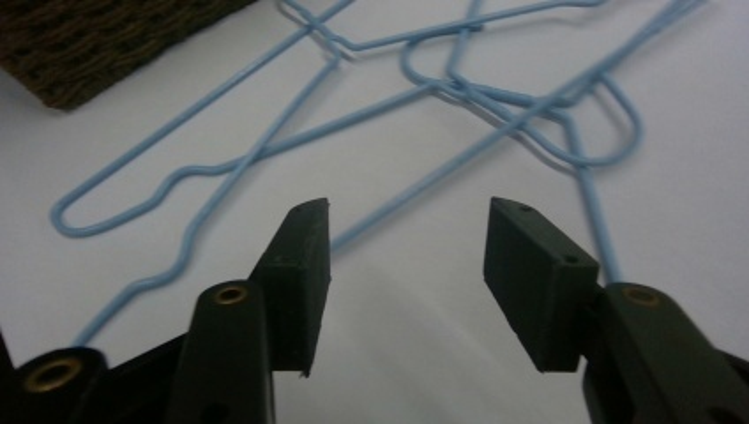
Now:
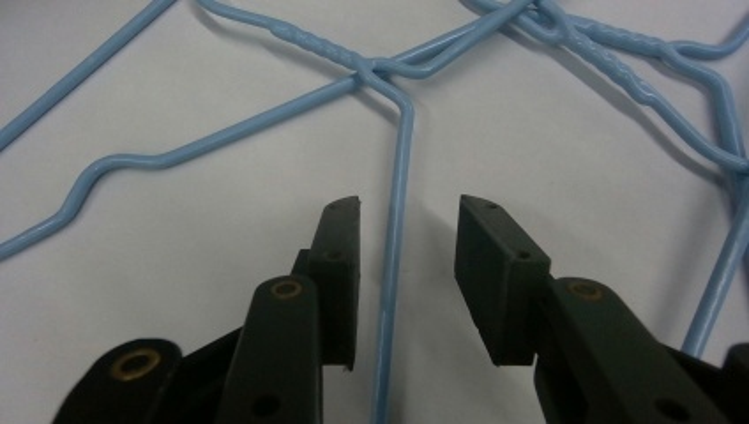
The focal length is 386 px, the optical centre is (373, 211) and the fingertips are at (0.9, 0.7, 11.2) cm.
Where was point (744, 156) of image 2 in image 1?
[586, 159]
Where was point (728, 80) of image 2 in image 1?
[576, 117]
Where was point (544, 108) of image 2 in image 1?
[459, 136]
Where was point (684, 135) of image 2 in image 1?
[547, 147]
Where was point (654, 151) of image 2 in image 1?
[529, 158]
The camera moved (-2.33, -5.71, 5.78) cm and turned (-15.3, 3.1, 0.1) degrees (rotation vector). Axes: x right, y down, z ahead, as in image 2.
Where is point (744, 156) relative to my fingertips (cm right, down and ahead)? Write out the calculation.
Match in image 1: (586, 159)
Lens distortion: small
Corrected for the turn = (586, 159) rotated by (15.3, -3.1, -0.1) degrees = (574, 50)
Shift in x = 574 - 744 = -170 px
Pixels from centre = 574 - 373 = 201 px
Depth = (focal length * move right - pixels from centre * move ahead) / shift = (386 * (-2.33) - 201 * 5.78) / (-170) = (-899.38 - 1161.78) / (-170) = -2061.16 / (-170) = 12.1 cm
Right of the camera = (x - centre x) * depth / focal length = (744 - 373) * 12.1 / 386 = 11.6 cm
Down from the camera = (y - centre y) * depth / focal length = (156 - 211) * 12.1 / 386 = -1.7 cm
Offset = (right, down, depth) - fingertips = (11.6, -1.7, 12.1) - (0.9, 0.7, 11.2) = (10.7, -2.4, 0.9) cm
Would closing now pinch that exact spot? no
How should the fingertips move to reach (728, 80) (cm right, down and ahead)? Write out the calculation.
Match in image 1: (576, 117)
Lens distortion: small
Corrected for the turn = (576, 117) rotated by (15.3, -3.1, -0.1) degrees = (570, 1)
Shift in x = 570 - 728 = -158 px
Pixels from centre = 570 - 373 = 197 px
Depth = (focal length * move right - pixels from centre * move ahead) / shift = (386 * (-2.33) - 197 * 5.78) / (-158) = (-899.38 - 1138.66) / (-158) = -2038.04 / (-158) = 12.9 cm
Right of the camera = (x - centre x) * depth / focal length = (728 - 373) * 12.9 / 386 = 11.9 cm
Down from the camera = (y - centre y) * depth / focal length = (80 - 211) * 12.9 / 386 = -4.4 cm
Offset = (right, down, depth) - fingertips = (11.9, -4.4, 12.9) - (0.9, 0.7, 11.2) = (11.0, -5.1, 1.7) cm
Would closing now pinch that exact spot? no
